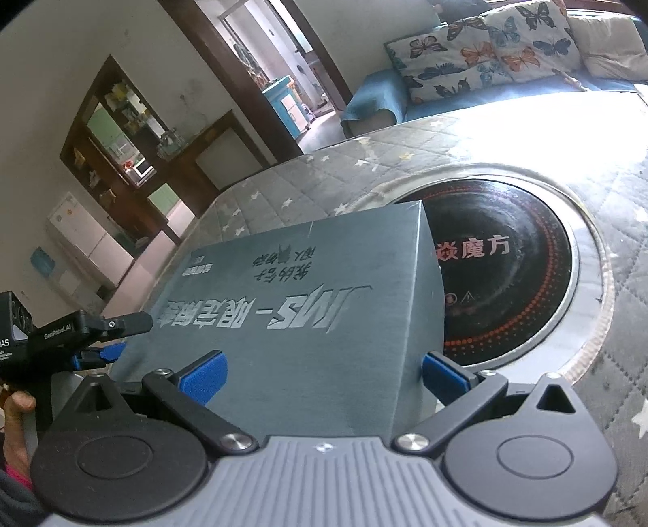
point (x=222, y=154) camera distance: 249.1 centimeters
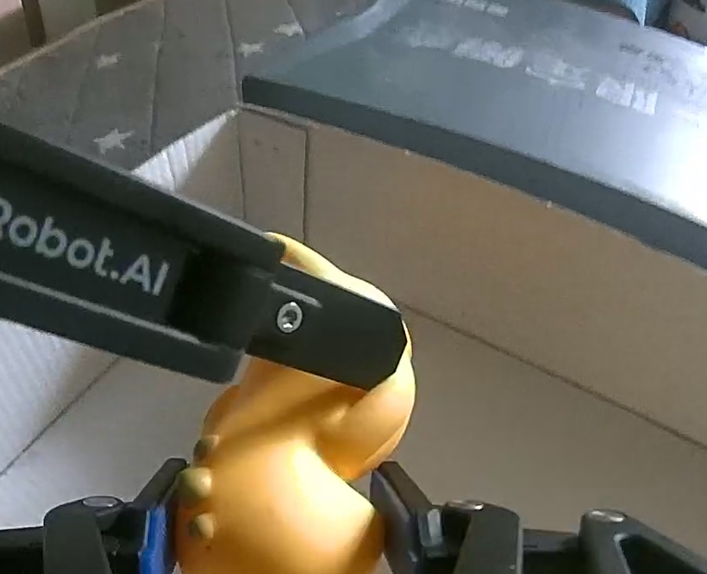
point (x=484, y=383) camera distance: 21.8 centimeters
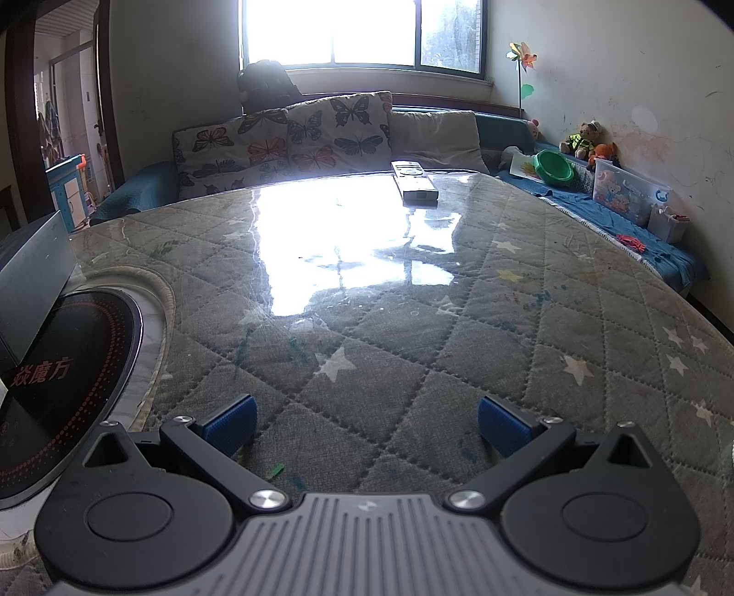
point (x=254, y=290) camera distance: 25.1 centimeters
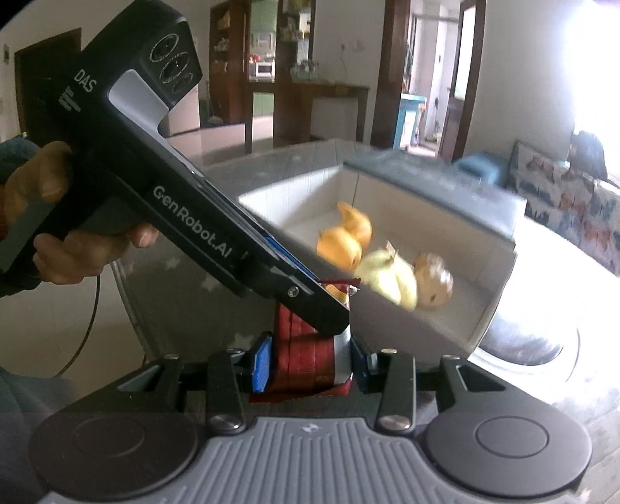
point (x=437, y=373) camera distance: 8.2 centimeters
